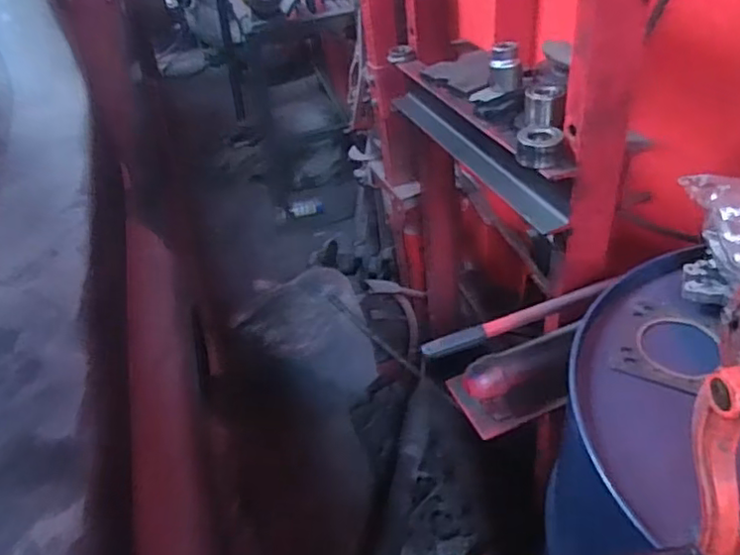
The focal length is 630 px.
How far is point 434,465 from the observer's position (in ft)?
5.068

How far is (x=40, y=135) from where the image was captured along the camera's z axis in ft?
2.273

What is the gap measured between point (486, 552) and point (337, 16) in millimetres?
1899

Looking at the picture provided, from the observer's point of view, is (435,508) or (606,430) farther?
(435,508)

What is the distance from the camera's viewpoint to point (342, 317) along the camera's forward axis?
5.921ft

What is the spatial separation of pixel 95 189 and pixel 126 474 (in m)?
0.300

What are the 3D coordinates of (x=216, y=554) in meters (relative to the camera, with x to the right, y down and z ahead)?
(-0.144, 0.259, 0.592)

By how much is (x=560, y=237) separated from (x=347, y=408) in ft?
3.173

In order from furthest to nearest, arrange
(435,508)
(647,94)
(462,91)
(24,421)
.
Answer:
(435,508)
(647,94)
(462,91)
(24,421)

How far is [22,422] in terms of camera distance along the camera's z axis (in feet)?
1.408

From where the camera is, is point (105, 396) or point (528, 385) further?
point (528, 385)

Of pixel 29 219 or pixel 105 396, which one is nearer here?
pixel 105 396

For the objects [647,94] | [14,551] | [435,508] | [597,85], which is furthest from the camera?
[435,508]

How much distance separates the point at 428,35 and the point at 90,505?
3.770ft

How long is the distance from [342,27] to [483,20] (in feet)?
3.001

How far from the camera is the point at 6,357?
469 millimetres

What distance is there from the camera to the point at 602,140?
0.861 m

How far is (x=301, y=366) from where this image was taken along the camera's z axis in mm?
1785

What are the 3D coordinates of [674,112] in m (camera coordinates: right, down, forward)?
(0.562, -0.305, 1.166)

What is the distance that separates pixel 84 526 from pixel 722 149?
1.146 m

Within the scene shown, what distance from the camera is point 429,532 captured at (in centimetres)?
143.4

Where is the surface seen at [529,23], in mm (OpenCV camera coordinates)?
(387, -616, 1530)

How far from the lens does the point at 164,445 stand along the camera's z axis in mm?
579
